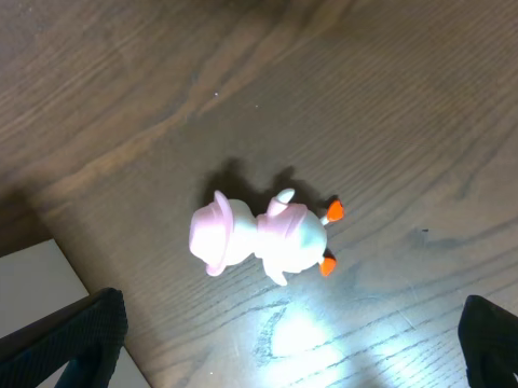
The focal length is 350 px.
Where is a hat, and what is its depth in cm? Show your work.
Pixel: (212, 219)
Opposite edges: (204, 260), (218, 192)
Span in the image = √((218 - 204)² + (260 - 192)²) = 69 px
True span ≈ 5.3 cm
Distance from the camera = focal length · true span / span in the image = 350 · 5.3 / 69 = 26.9 cm
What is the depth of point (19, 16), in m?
0.295
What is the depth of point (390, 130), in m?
0.292
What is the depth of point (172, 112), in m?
0.298
